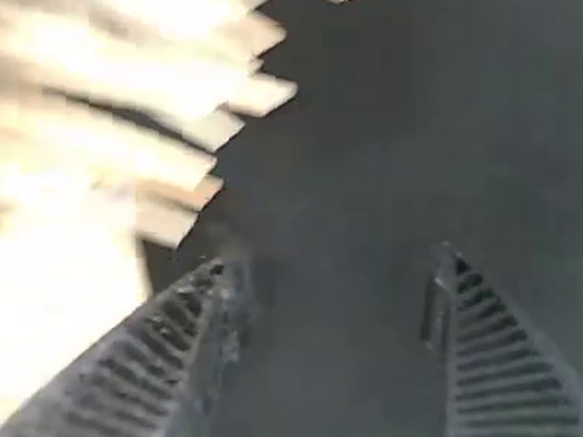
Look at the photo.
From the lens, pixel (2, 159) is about 21.7cm away.
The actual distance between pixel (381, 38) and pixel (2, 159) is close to 14.4cm.
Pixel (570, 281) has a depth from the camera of 28.6cm.
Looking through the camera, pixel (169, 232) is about 23.5cm away.
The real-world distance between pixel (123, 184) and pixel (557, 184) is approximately 17.9cm.
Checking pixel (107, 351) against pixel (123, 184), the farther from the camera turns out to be pixel (123, 184).
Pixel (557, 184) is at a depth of 28.1cm.
